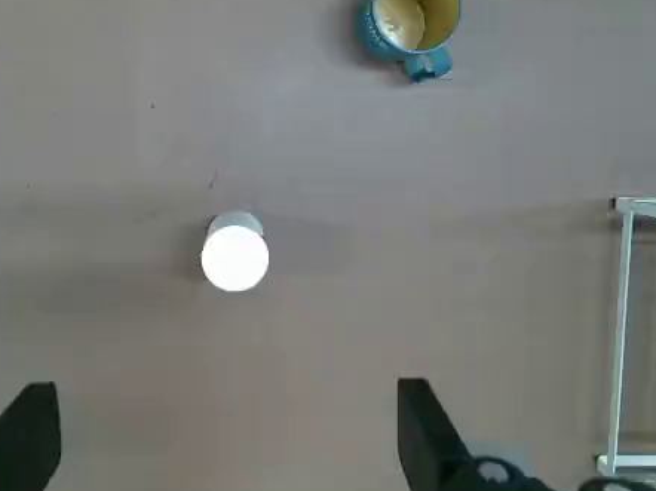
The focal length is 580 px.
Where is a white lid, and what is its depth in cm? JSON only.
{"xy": [235, 257], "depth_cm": 48.9}
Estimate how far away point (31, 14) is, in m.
0.58
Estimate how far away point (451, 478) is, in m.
0.10
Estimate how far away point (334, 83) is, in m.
0.60
